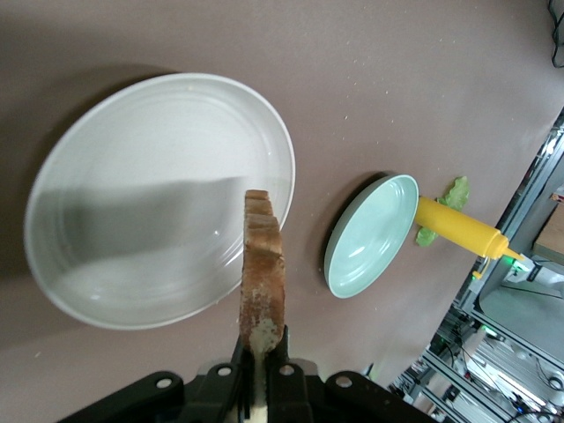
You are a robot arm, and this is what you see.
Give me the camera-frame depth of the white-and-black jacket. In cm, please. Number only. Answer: Can't see any white-and-black jacket
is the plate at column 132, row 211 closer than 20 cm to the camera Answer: No
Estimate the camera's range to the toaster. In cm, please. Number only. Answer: No toaster in view
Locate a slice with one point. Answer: column 263, row 274
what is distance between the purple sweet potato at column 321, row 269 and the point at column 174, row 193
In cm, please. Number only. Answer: No purple sweet potato visible
